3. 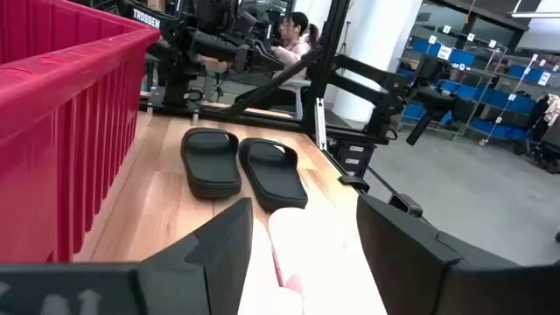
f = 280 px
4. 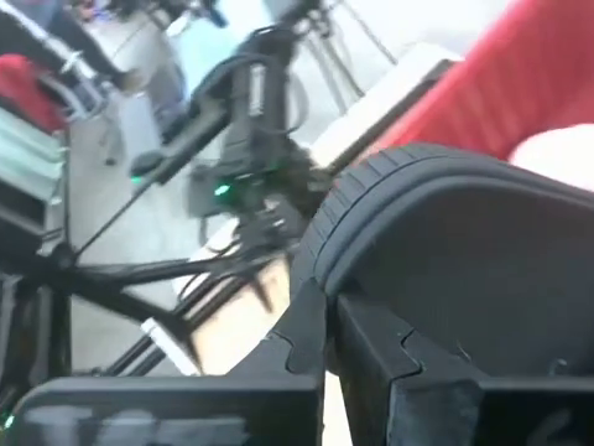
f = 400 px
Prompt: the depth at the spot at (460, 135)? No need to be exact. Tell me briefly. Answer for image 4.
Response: That's 0.57 meters.

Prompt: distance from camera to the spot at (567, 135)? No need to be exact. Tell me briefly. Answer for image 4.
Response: Maybe 0.55 meters.

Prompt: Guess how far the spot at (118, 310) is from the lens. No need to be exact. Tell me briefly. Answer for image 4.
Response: Roughly 0.67 meters from the viewpoint.

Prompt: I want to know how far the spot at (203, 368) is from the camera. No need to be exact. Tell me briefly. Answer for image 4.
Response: It's about 0.75 meters away.

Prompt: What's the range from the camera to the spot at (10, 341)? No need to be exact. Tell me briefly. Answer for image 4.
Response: Somewhere near 0.65 meters.

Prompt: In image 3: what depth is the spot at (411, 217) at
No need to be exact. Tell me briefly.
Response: Roughly 0.09 meters.

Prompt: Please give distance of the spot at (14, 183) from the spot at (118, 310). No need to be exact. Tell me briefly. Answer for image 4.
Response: Looks like 2.82 meters.

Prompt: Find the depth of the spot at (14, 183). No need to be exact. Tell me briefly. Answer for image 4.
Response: 2.84 meters, roughly.

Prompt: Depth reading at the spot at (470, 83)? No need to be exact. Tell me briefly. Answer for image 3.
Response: The depth is 4.48 meters.

